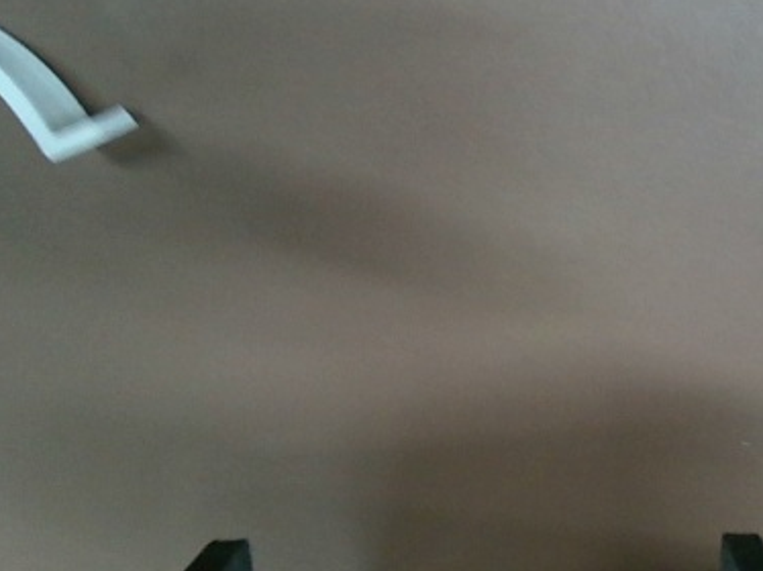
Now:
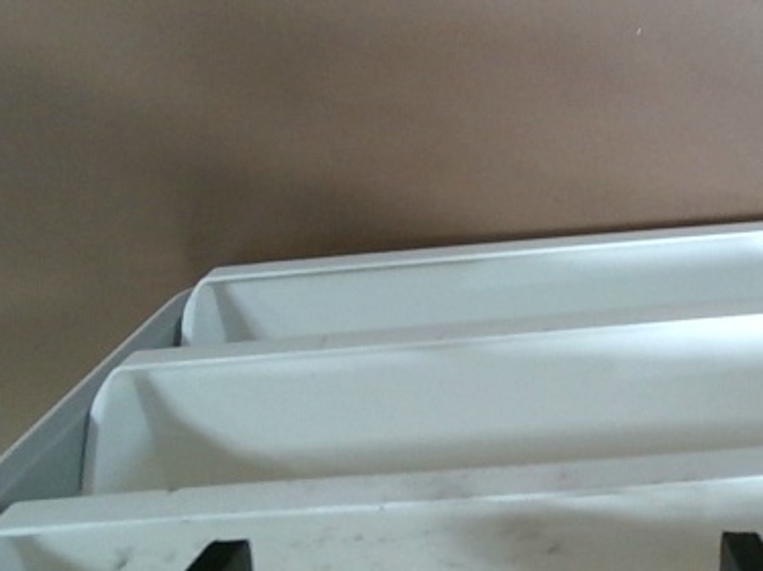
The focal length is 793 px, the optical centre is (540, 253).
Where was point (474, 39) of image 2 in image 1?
[618, 454]
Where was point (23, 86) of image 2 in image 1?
[250, 490]
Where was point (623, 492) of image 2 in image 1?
out of view
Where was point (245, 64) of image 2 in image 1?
[435, 473]
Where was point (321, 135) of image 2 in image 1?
[490, 520]
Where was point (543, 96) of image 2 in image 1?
[669, 491]
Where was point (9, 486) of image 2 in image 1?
out of view
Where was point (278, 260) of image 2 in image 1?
out of view
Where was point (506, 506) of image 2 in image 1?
out of view
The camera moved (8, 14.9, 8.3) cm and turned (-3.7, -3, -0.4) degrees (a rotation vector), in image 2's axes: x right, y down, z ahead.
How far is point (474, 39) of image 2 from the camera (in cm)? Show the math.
Match in image 1: (618, 454)
Lens distortion: small
Without the rotation = (618, 454) rotated by (3.7, 3, 0.4) degrees = (658, 402)
Shift in y = 402 - 39 = 363 px
Pixels from centre = 402 - 253 = 149 px
Depth = (focal length · move down - pixels from centre · move ahead) / shift = (793 · 14.9 - 149 · 8.3) / 363 = (11815.7 - 1236.7) / 363 = 10579 / 363 = 29.1 cm
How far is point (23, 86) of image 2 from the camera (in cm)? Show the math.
Match in image 1: (250, 490)
Lens distortion: small
Without the rotation = (250, 490) rotated by (3.7, 3, 0.4) degrees = (299, 430)
Shift in y = 430 - 86 = 344 px
Pixels from centre = 430 - 253 = 177 px
Depth = (focal length · move down - pixels from centre · move ahead) / shift = (793 · 14.9 - 177 · 8.3) / 344 = (11815.7 - 1469.1) / 344 = 10346.6 / 344 = 30.1 cm
